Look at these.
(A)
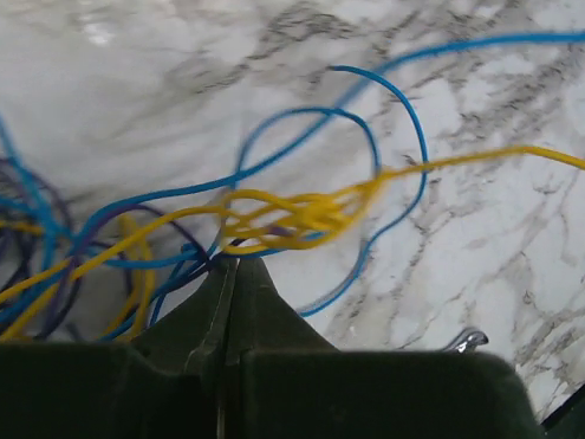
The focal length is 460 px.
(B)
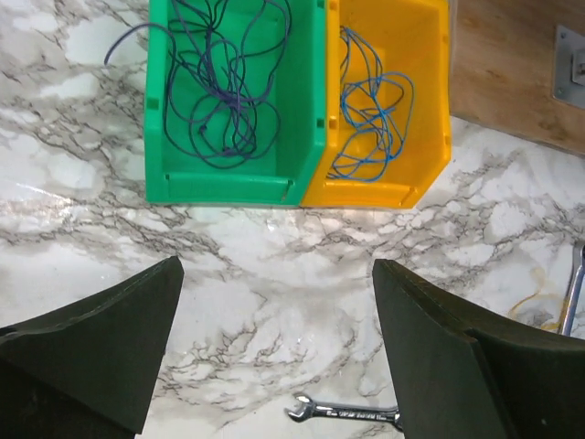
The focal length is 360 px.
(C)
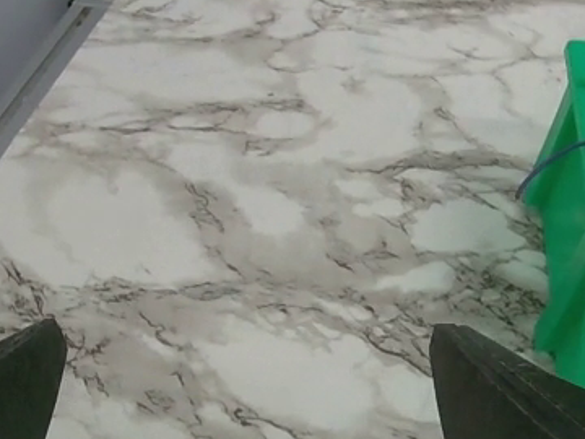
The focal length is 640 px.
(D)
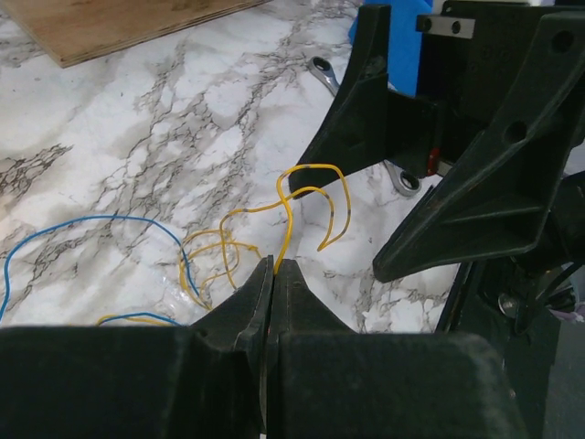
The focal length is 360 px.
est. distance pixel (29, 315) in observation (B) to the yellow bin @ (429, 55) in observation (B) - 38 centimetres.
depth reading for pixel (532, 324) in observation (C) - 30 centimetres.
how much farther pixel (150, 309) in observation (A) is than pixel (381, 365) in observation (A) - 12 centimetres.
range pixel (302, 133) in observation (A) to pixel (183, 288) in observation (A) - 7 centimetres.
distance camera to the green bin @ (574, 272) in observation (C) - 25 centimetres.
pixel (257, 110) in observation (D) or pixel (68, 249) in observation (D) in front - Pixel (68, 249) in observation (D).
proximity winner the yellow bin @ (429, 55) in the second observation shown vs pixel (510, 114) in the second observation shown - The yellow bin @ (429, 55) in the second observation shown.
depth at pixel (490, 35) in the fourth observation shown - 16 centimetres.
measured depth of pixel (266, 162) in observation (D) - 39 centimetres.
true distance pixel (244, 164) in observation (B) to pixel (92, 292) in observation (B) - 16 centimetres.
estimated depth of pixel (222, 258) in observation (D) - 32 centimetres.
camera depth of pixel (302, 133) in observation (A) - 17 centimetres.
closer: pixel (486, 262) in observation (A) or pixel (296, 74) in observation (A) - Pixel (296, 74) in observation (A).
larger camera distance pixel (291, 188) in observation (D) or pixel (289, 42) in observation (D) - Pixel (289, 42) in observation (D).
